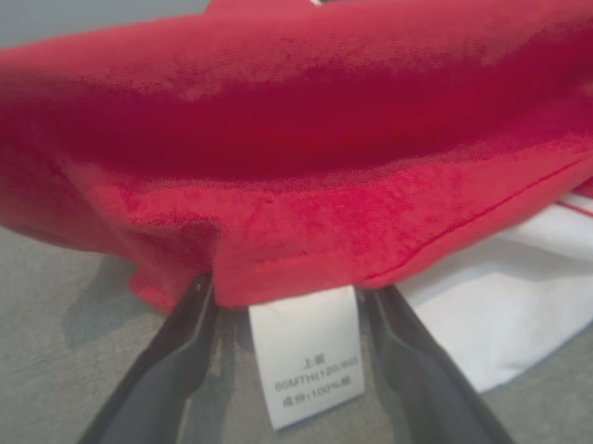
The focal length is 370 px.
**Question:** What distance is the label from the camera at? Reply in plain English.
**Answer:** Looks like 88 mm.

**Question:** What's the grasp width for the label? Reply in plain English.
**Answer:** Roughly 25 mm.

